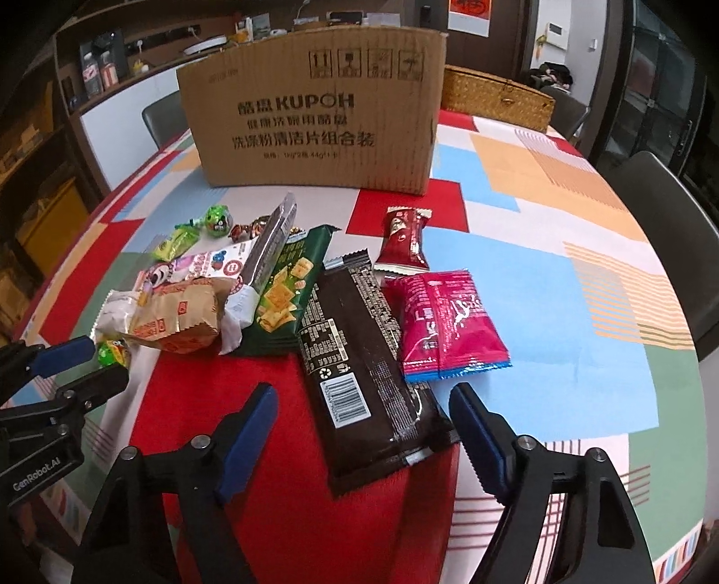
- Estimate the distance from the camera to the point at [448, 541]. [millimetres] Roughly is fine. Number only.
= 90
- Which one is farther, camera-wise: the point at [518, 339] or the pink packet located at [449, 324]?
= point at [518, 339]
- Can you tell if the dark brown packet located at [359, 368] is closer to the camera than the point at [564, 241]?
= yep
- Which is nearer to the camera, would you say: the point at [267, 403] or the point at [327, 85]?
= point at [267, 403]
- Depth check: is the point at [308, 544] in front of the point at [457, 213] from the camera's point of view?
= yep
